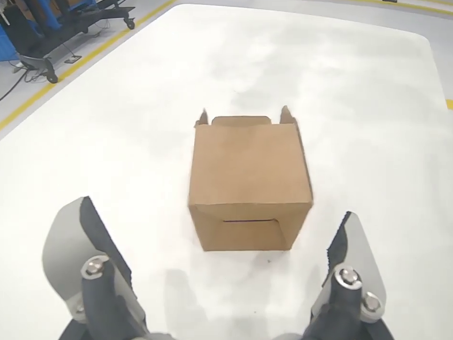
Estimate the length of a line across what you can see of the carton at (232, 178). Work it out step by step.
Actual span ≈ 8.0 cm
Opposite edges: (189, 179), (309, 178)
Apparent span = √((309 − 189)² + (179 − 178)²) = 120 px
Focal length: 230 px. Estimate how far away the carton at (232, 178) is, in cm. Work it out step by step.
Distance = focal length × actual span / apparent span = 230 × 8.0 / 120 = 15.3 cm
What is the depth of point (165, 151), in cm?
28.5
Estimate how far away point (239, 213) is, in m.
0.15
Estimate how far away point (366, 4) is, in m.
2.10
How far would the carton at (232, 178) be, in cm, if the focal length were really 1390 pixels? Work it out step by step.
Distance = focal length × actual span / apparent span = 1390 × 8.0 / 120 = 92.7 cm
